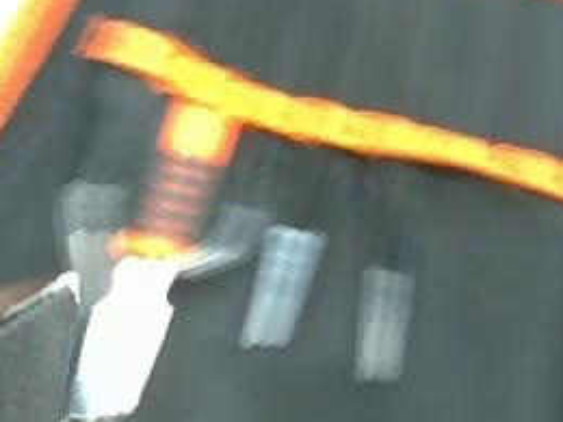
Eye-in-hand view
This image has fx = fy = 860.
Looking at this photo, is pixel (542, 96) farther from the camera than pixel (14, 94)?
yep
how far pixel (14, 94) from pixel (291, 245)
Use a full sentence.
Measured in 3D, the distance from pixel (14, 94) to pixel (291, 245) is 2.7 in.
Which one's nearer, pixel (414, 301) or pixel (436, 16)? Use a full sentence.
Checking pixel (414, 301) against pixel (436, 16), the one with less depth is pixel (414, 301).
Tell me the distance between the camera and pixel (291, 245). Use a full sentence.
From the look of it, pixel (291, 245) is 7.4 in from the camera.
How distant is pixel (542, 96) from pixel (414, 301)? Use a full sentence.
A straight line from pixel (414, 301) to pixel (542, 96) would be 2.7 in long.
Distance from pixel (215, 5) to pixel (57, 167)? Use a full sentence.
The direct distance between pixel (57, 167) and pixel (215, 5) works out to 2.4 in.
